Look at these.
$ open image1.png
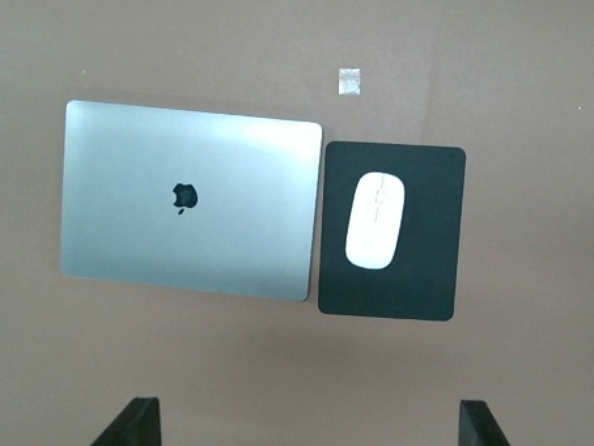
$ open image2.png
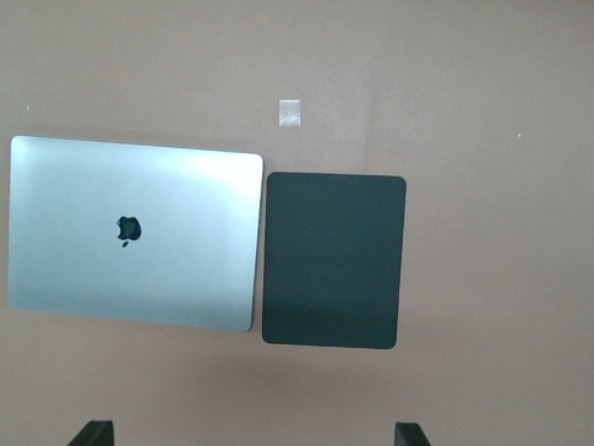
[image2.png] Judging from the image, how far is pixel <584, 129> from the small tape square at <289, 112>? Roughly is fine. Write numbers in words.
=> Thirteen inches.
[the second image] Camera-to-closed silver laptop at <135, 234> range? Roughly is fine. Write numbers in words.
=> Twenty-two inches.
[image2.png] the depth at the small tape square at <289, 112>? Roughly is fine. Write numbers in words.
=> Twenty-two inches.
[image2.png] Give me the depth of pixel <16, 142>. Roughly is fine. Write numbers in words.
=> Twenty-two inches.
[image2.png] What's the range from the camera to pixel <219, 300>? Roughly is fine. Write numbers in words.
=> Twenty-two inches.
